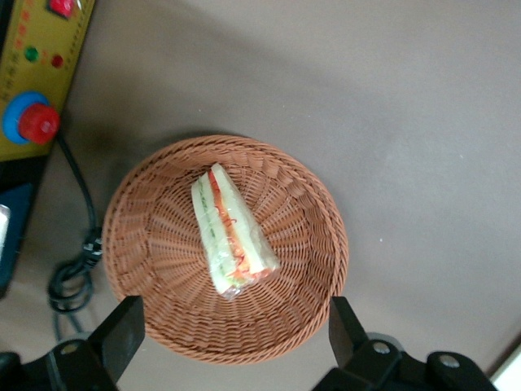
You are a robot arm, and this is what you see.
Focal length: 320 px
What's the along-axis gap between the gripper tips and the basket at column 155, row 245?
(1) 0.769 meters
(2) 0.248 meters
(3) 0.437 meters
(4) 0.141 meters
2
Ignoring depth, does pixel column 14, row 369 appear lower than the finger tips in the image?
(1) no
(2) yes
2
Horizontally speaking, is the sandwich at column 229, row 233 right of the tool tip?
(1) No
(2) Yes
1
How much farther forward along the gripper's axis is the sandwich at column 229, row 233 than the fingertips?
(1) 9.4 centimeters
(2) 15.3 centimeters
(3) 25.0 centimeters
2
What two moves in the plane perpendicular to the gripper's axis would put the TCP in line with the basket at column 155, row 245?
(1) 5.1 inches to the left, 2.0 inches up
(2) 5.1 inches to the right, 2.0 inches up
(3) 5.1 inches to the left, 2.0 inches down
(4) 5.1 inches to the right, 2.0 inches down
3
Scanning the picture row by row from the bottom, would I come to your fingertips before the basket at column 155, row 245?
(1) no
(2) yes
2
